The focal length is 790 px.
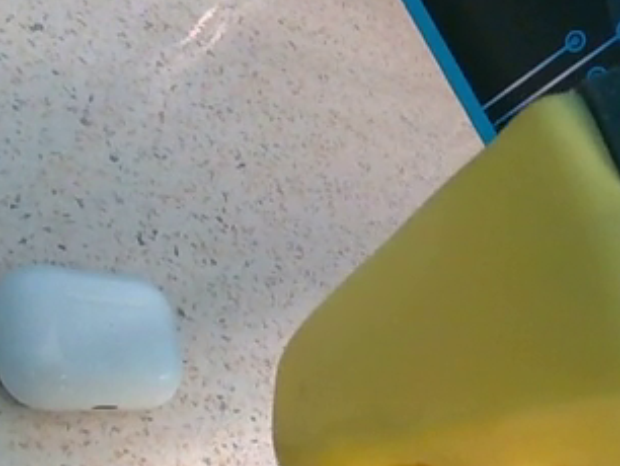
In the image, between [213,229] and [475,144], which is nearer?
[213,229]

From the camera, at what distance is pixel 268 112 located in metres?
0.420

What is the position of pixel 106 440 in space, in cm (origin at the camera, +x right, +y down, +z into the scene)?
(-6.2, 6.4, 24.4)

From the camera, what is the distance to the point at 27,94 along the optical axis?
30.3cm

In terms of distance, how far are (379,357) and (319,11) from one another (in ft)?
1.640

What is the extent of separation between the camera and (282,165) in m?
0.402

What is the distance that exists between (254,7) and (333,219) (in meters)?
0.145

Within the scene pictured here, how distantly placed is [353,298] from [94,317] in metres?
0.183

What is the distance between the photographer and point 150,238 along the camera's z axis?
30.7 centimetres

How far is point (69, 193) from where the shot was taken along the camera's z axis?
0.953ft

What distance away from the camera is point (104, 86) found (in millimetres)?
337

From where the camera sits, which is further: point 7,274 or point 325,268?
point 325,268

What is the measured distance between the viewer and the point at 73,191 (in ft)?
0.960

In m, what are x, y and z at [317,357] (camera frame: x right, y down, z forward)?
(0.001, 0.011, 0.070)

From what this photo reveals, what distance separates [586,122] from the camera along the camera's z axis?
0.213ft

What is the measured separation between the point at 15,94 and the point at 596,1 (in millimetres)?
508

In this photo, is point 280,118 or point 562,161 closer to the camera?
point 562,161

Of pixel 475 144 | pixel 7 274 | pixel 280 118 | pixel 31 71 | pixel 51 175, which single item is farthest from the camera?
pixel 475 144

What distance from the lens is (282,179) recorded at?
1.295ft

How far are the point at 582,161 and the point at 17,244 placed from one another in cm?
23.2

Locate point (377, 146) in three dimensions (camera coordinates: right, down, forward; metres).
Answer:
(0.043, -0.052, 0.493)

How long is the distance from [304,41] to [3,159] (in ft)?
0.849

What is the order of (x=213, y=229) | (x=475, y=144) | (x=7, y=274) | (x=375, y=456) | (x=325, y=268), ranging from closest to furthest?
(x=375, y=456) < (x=7, y=274) < (x=213, y=229) < (x=325, y=268) < (x=475, y=144)
